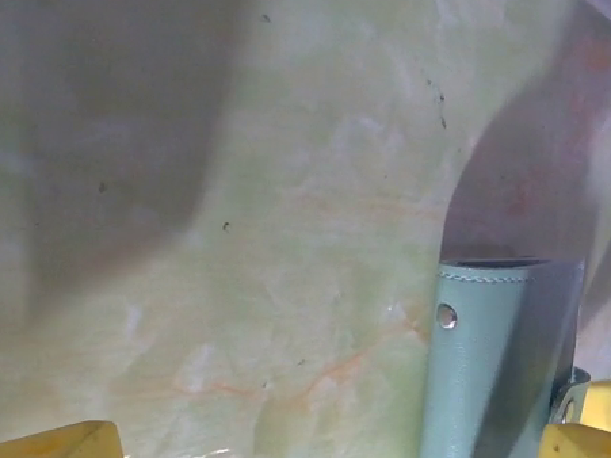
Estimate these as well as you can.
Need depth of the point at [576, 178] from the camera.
The range from the camera to the point at [576, 178] is 21.5 cm.

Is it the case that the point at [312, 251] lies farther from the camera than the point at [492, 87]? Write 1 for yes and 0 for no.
0

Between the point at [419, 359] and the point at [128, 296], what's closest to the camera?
Between the point at [419, 359] and the point at [128, 296], the one that comes first in depth is the point at [128, 296].

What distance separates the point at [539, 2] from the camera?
Seen from the camera, the point at [539, 2] lies at a depth of 18.5 cm.

